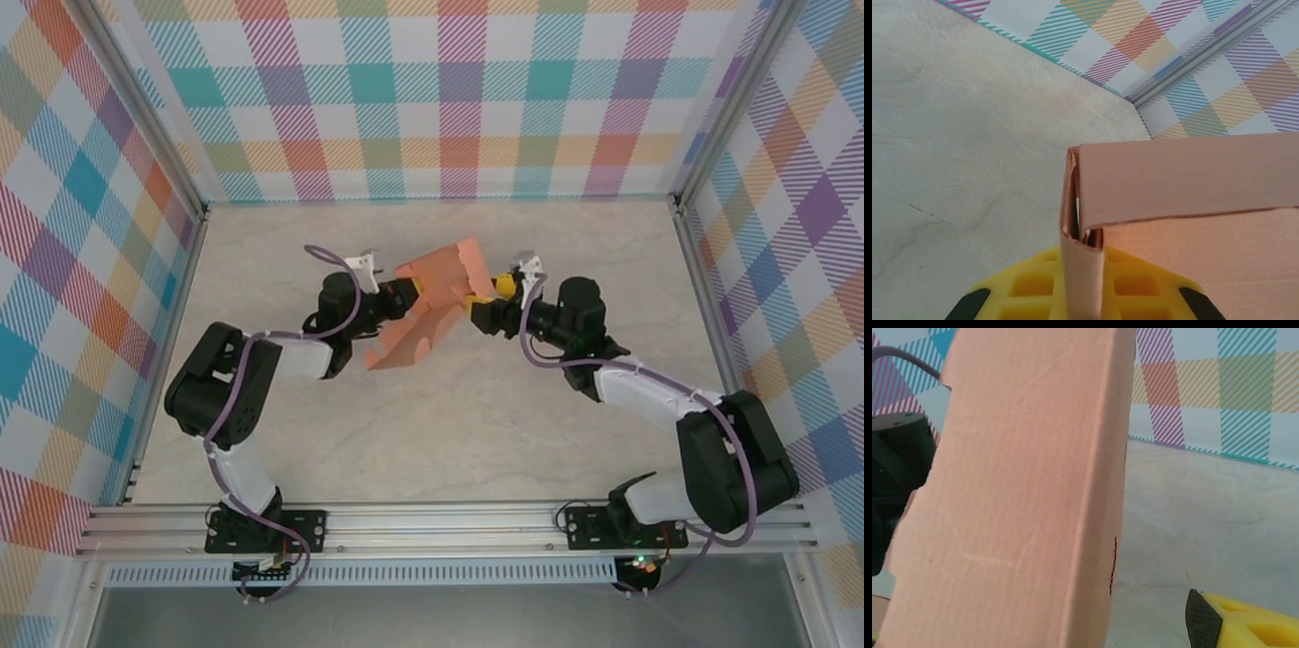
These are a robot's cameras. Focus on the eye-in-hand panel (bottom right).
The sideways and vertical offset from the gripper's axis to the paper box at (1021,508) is 0.6 inches left and 1.9 inches up.
